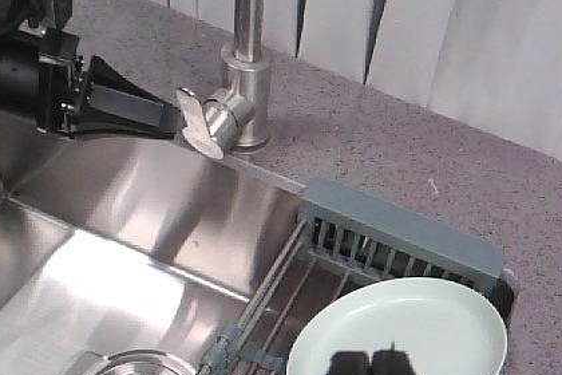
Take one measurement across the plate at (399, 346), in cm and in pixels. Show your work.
Actual size: about 18.1 cm
Edges: (297, 338), (505, 356)
Size in pixels = sqrt((505 - 297)^2 + (356 - 338)^2) = 209 px
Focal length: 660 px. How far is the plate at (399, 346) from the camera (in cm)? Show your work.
Distance from the camera = focal length * actual size / size in pixels = 660 * 18.1 / 209 = 57.2 cm
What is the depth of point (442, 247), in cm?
58.8
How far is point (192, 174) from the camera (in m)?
0.645
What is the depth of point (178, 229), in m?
0.708
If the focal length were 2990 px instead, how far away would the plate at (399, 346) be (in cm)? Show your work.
Distance from the camera = focal length * actual size / size in pixels = 2990 * 18.1 / 209 = 258.9 cm
